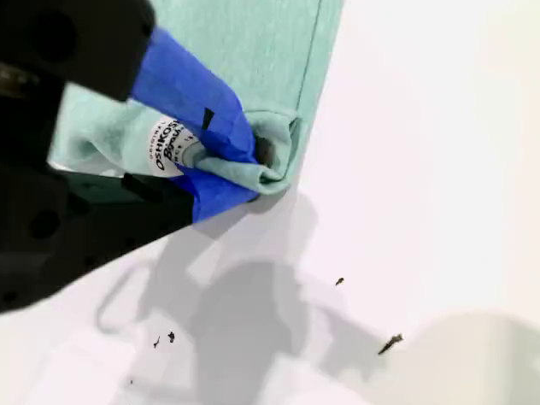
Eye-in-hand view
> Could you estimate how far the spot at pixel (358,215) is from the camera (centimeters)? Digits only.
9.5
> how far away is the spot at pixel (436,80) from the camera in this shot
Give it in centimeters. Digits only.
8.9
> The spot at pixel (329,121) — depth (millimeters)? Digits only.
102
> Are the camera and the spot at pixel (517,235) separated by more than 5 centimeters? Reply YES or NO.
YES
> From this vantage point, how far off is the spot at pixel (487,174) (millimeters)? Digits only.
81
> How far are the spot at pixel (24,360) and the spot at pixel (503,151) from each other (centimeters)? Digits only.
18.9
